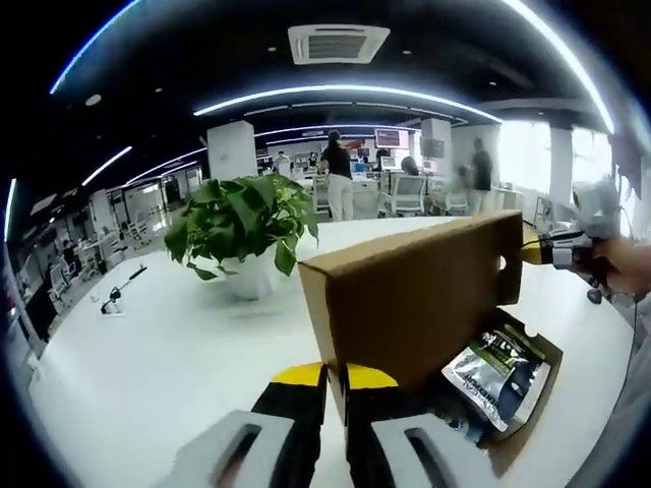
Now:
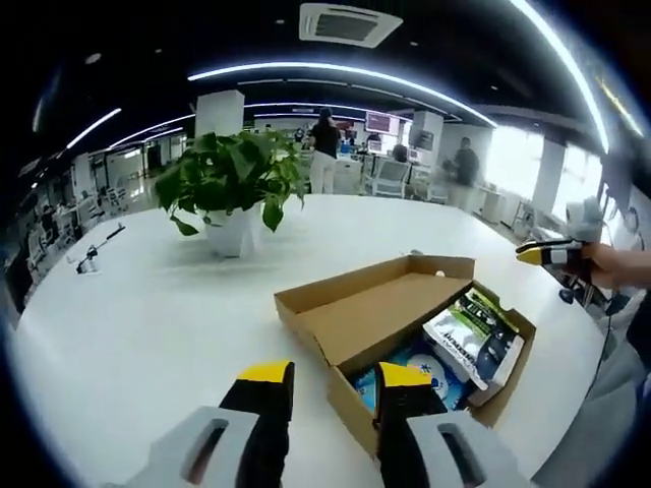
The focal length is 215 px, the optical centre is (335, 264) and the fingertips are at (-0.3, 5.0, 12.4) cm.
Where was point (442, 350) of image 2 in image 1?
[463, 393]
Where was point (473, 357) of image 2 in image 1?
[494, 397]
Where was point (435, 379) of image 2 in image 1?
[456, 420]
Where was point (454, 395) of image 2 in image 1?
[474, 435]
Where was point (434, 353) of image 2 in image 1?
[456, 392]
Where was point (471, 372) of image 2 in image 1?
[491, 413]
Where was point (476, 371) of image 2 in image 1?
[496, 411]
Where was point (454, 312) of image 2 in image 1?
[476, 349]
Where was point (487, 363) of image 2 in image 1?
[509, 400]
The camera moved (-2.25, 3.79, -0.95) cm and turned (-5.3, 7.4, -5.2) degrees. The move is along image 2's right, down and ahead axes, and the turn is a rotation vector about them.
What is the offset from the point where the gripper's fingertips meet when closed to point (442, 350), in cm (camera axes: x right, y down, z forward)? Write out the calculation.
Match in image 1: (463, 393)
Lens distortion: too large to triangulate
Depth ≈ 22.3 cm
Right of the camera ≈ 13.1 cm
Down from the camera ≈ 10.5 cm
From the fingertips = (right, down, depth) - fingertips = (13.1, 10.5, 22.3) - (-0.3, 5.0, 12.4) = (13.4, 5.5, 9.9) cm
If I closed now, would that point be between the fingertips? no
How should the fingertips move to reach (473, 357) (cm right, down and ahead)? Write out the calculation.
Match in image 1: (494, 397)
Lens distortion: too large to triangulate
Depth ≈ 20.6 cm
Right of the camera ≈ 17.1 cm
Down from the camera ≈ 11.6 cm
From the fingertips = (right, down, depth) - fingertips = (17.1, 11.6, 20.6) - (-0.3, 5.0, 12.4) = (17.4, 6.6, 8.2) cm
If I closed now, would that point be between the fingertips? no
